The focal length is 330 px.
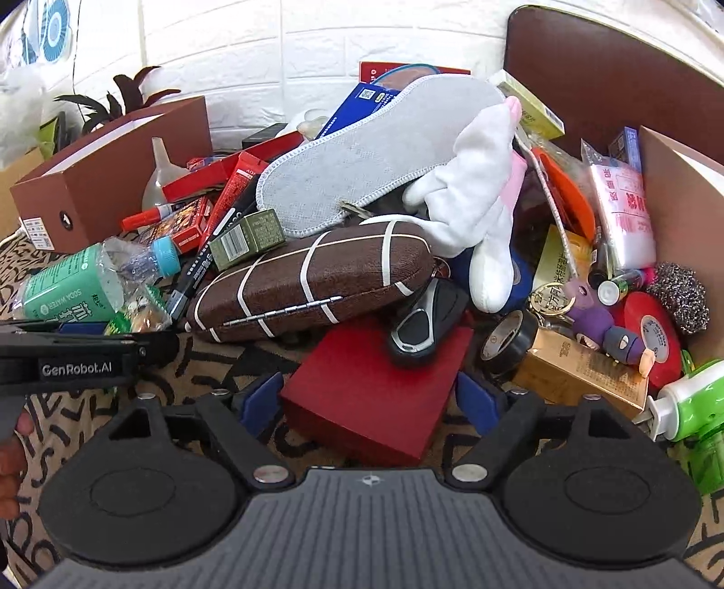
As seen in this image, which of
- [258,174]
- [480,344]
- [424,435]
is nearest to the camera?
[424,435]

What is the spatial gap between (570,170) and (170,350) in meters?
0.404

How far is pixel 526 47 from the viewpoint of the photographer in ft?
1.008

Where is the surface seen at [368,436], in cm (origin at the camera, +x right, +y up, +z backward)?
(-0.1, -5.1, -11.4)

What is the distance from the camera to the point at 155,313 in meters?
0.184

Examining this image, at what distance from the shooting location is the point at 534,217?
277 mm

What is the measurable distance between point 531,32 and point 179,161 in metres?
0.506

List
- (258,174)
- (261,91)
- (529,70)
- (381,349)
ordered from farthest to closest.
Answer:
1. (261,91)
2. (529,70)
3. (258,174)
4. (381,349)

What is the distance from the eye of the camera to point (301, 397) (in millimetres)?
125

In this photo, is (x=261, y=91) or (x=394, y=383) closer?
(x=394, y=383)

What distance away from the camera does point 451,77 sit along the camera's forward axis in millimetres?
229

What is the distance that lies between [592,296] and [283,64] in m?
0.508

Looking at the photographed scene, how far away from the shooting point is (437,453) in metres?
0.154

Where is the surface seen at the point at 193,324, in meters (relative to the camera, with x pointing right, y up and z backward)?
(-0.109, -0.018, -0.188)

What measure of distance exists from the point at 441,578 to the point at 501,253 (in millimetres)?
185

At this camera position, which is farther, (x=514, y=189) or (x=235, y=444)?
(x=514, y=189)

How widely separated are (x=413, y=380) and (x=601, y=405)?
0.075 m

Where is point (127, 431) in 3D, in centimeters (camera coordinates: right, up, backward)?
(-6.3, -3.6, -6.6)

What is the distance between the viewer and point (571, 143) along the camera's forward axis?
0.362 m

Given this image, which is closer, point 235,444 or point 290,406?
point 235,444

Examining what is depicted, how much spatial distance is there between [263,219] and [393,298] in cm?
9.4

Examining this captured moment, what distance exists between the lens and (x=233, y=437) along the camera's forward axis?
6.8cm

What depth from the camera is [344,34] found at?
14.66 inches
